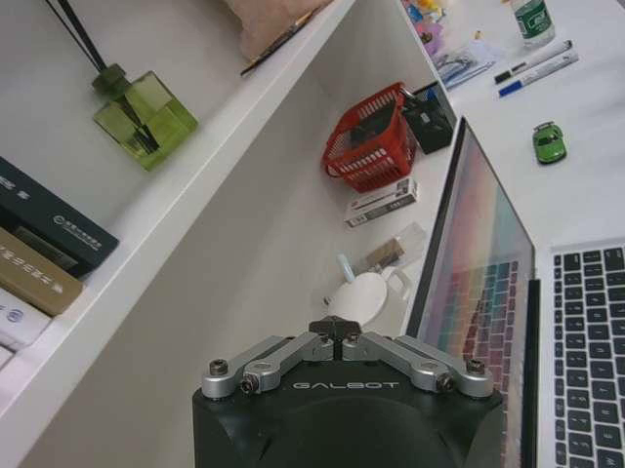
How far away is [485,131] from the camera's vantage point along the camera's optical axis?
0.722 m

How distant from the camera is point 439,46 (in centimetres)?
122.1

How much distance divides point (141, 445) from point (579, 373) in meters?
0.430

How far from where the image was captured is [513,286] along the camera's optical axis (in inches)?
14.96

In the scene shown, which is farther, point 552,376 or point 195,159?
point 552,376

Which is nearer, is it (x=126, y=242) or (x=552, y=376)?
(x=126, y=242)

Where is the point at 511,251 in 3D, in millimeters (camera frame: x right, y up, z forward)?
(206, -13, 399)

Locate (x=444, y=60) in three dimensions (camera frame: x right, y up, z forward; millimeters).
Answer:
(355, 483, 1033)

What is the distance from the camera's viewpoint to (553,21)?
0.869 meters

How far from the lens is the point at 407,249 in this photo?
60.6cm

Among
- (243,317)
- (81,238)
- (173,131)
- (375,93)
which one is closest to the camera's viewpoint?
(81,238)

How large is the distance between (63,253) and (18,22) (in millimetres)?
357

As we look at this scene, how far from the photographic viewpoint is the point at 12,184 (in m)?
0.208

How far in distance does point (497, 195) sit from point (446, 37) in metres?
1.073

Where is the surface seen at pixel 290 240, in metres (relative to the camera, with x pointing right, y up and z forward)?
(-0.041, -0.003, 0.680)

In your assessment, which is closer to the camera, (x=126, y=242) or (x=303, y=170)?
(x=126, y=242)

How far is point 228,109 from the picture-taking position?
0.420 m

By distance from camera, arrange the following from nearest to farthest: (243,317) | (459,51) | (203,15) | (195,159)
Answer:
(195,159) < (243,317) < (203,15) < (459,51)

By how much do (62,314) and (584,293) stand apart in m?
0.448

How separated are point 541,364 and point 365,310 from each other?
0.177m

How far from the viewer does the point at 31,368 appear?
159 mm

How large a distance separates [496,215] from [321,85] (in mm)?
665

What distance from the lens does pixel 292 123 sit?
791 millimetres
